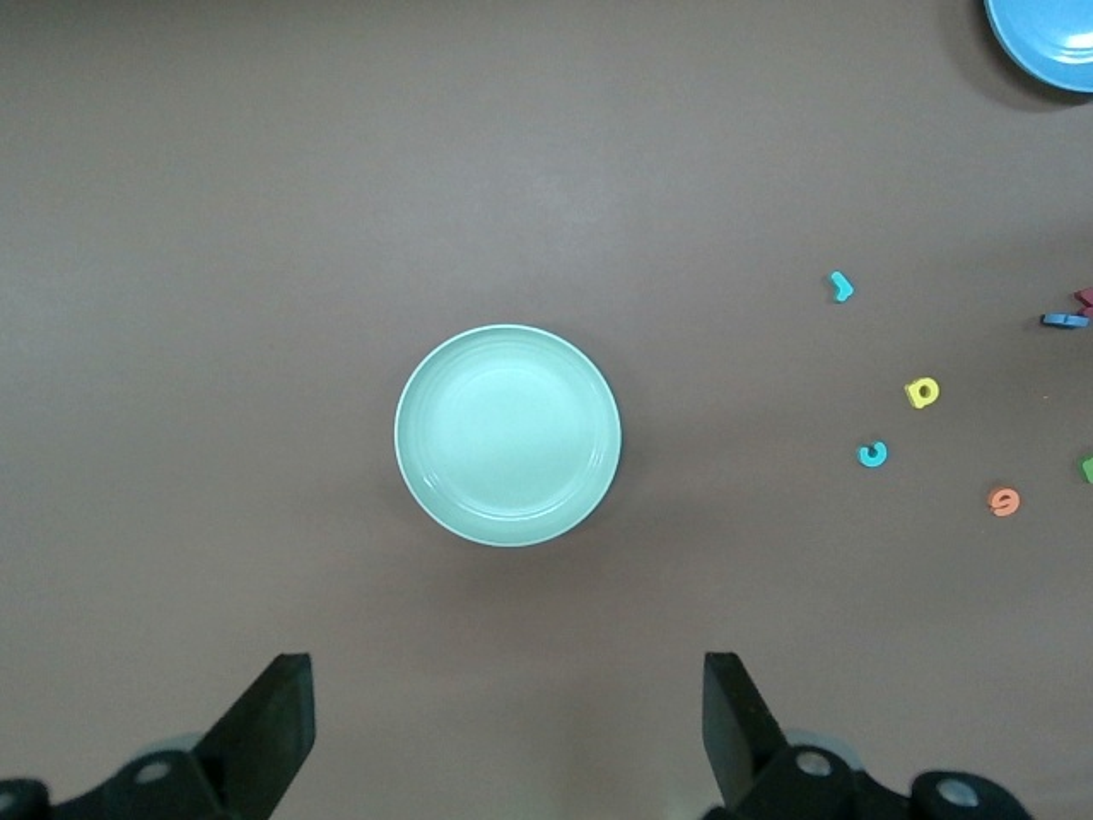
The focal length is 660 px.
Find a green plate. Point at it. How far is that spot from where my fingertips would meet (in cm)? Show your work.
Where the fingertips would meet: pixel (510, 667), depth ≈ 16.4 cm
Green plate: pixel (506, 419), depth ≈ 59.6 cm
Ahead = object depth - fingertip depth = 59.6 - 16.4 = 43.2 cm
Right of the fingertips ≈ -3.0 cm
Down from the fingertips ≈ -6.1 cm
Total distance = √(ahead² + right² + down²) = √(43.2² + (-3.0)² + (-6.1)²) = 43.7 cm
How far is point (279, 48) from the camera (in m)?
0.550
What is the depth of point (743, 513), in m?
0.615
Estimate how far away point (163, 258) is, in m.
0.577
